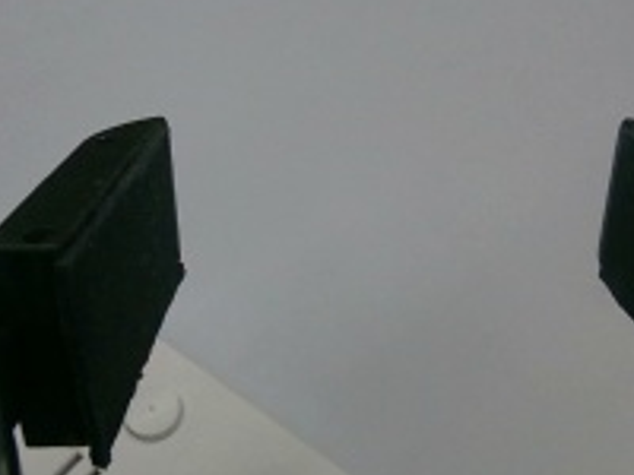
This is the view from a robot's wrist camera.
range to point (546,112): 31.0 centimetres
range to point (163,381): 18.5 centimetres
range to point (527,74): 32.7 centimetres
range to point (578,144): 29.6 centimetres
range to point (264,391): 22.1 centimetres
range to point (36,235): 7.7 centimetres
